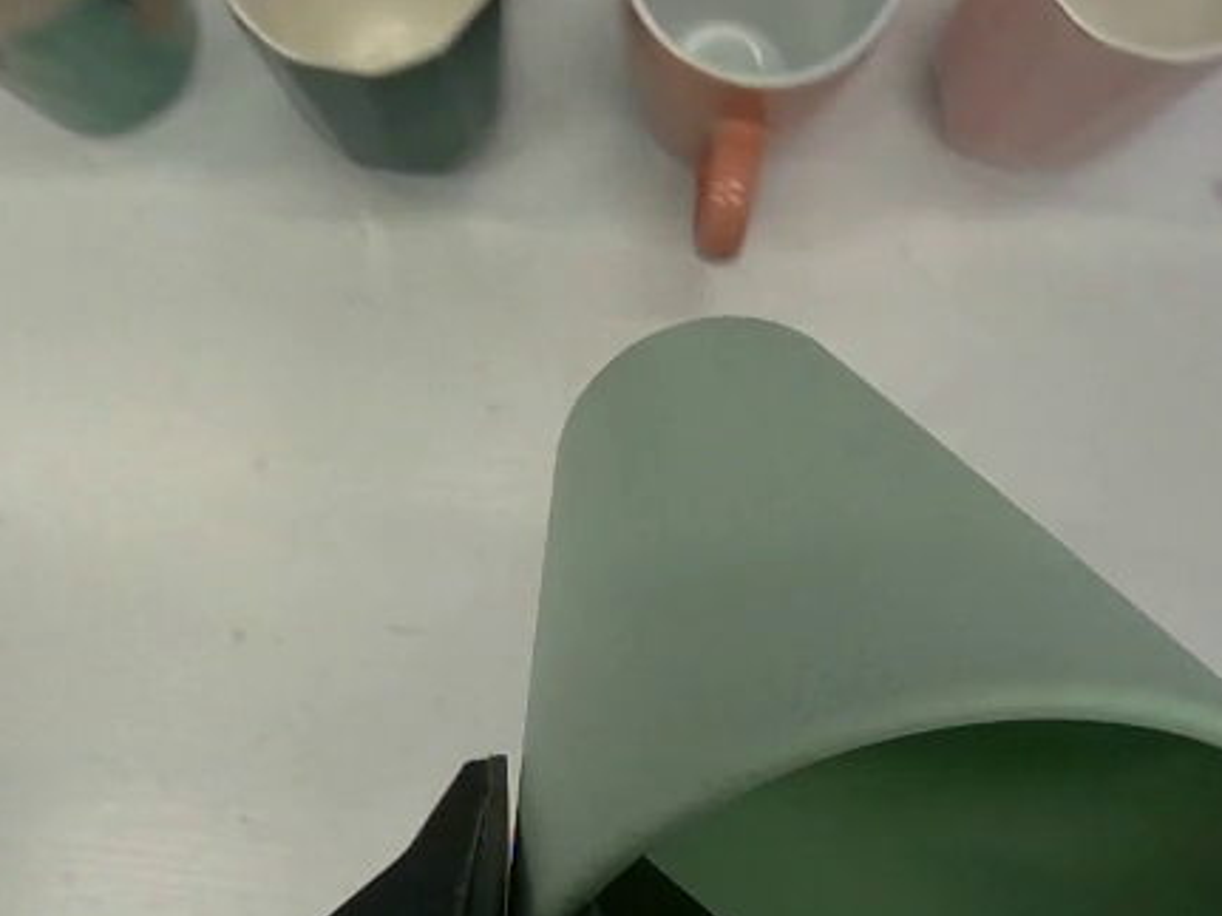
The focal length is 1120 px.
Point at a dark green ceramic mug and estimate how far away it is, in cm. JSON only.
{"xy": [370, 21], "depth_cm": 30.7}
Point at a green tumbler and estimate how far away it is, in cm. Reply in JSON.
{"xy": [837, 693], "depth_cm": 9.0}
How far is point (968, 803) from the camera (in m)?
0.156
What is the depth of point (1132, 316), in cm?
40.8
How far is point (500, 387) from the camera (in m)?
0.413
